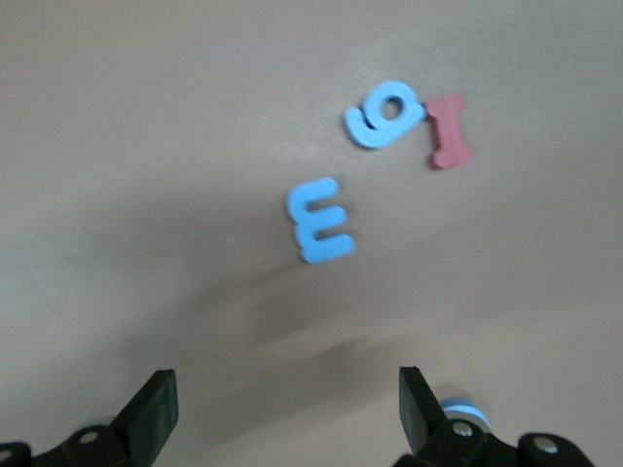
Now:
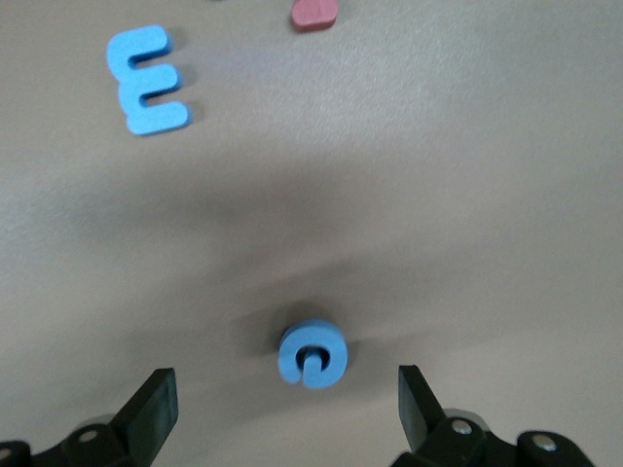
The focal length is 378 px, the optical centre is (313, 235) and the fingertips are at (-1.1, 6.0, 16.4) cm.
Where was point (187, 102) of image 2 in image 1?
[350, 232]
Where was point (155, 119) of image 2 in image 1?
[326, 249]
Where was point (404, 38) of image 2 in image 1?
[514, 168]
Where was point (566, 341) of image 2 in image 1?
out of view
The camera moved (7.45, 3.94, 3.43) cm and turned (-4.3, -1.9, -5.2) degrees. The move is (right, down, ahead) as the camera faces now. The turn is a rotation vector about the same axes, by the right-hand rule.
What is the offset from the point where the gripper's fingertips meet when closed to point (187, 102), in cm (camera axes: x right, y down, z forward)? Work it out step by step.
Same point in image 1: (350, 232)
Lens distortion: small
Corrected for the turn = (350, 232) rotated by (4.3, 1.9, 5.2) degrees = (364, 207)
Shift in x = 364 - 187 = 177 px
Pixels from centre = 364 - 313 = 51 px
Depth = (focal length · move right - pixels from centre · move ahead) / shift = (378 · 7.45 - 51 · 3.43) / 177 = (2816.1 - 174.93) / 177 = 2641.17 / 177 = 14.9 cm
Right of the camera = (x - centre x) · depth / focal length = (187 - 313) · 14.9 / 378 = -5.0 cm
Down from the camera = (y - centre y) · depth / focal length = (102 - 235) · 14.9 / 378 = -5.2 cm
Offset = (right, down, depth) - fingertips = (-5.0, -5.2, 14.9) - (-1.1, 6.0, 16.4) = (-3.9, -11.2, -1.5) cm
Is that point where the fingertips would close? no
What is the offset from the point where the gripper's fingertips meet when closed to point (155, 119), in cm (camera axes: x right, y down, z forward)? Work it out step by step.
Same point in image 1: (326, 249)
Lens distortion: small
Corrected for the turn = (326, 249) rotated by (4.3, 1.9, 5.2) degrees = (339, 222)
Shift in x = 339 - 155 = 184 px
Pixels from centre = 339 - 313 = 26 px
Depth = (focal length · move right - pixels from centre · move ahead) / shift = (378 · 7.45 - 26 · 3.43) / 184 = (2816.1 - 89.18) / 184 = 2726.92 / 184 = 14.8 cm
Right of the camera = (x - centre x) · depth / focal length = (155 - 313) · 14.8 / 378 = -6.2 cm
Down from the camera = (y - centre y) · depth / focal length = (119 - 235) · 14.8 / 378 = -4.5 cm
Offset = (right, down, depth) - fingertips = (-6.2, -4.5, 14.8) - (-1.1, 6.0, 16.4) = (-5.1, -10.5, -1.6) cm
Is that point where the fingertips would close? no
